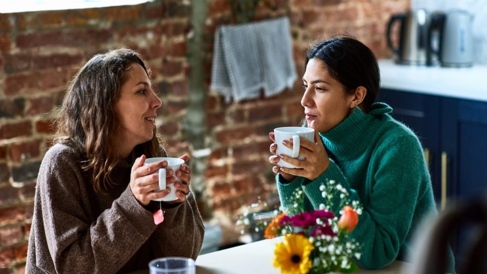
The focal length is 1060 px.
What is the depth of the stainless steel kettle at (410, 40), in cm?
439.8
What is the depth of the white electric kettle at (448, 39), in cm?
423.3
